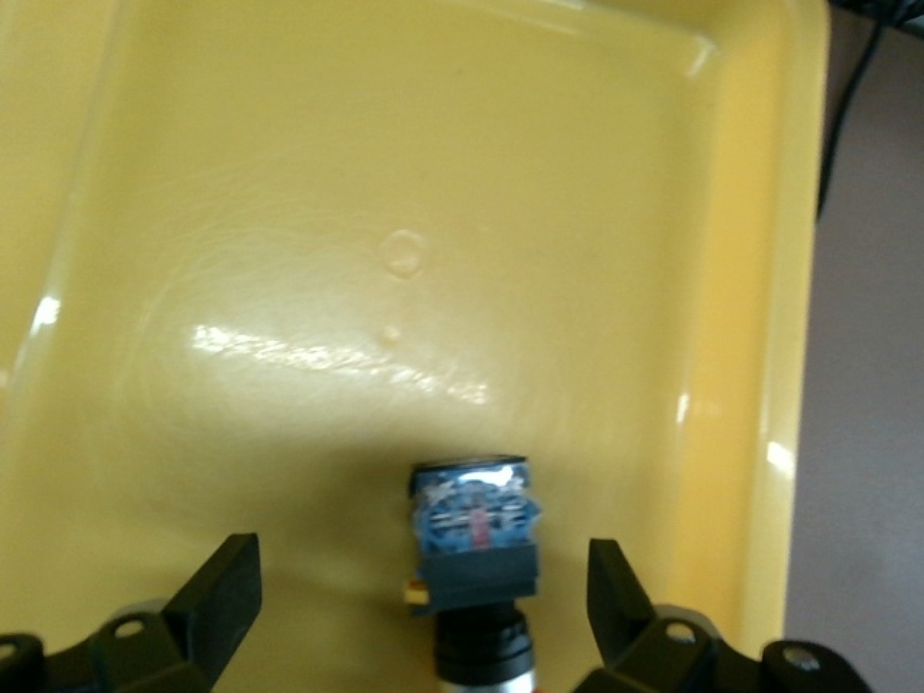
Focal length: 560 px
### how much do we translate the arm in the plane perpendicular to the gripper's axis to target the yellow tray seen at (351, 241)
Report lengths in meters. Answer in a sentence.
Jog 0.027m to the left and 0.092m up.

### At what distance from the camera does the yellow tray seen at (351, 241) appear, in meters? Tell me briefly.
About 0.189m.

